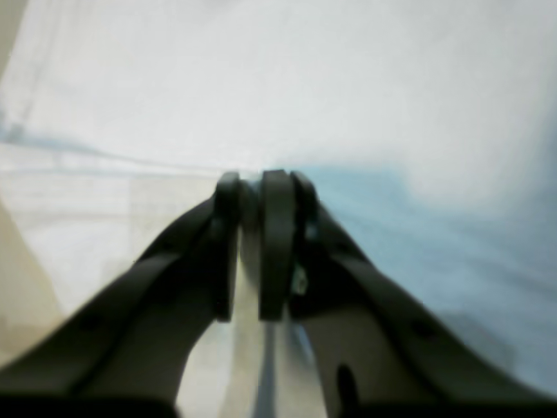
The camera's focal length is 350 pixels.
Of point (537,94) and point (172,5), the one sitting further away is point (172,5).
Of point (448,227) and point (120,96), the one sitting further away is point (120,96).
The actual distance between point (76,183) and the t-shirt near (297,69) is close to 4 inches.
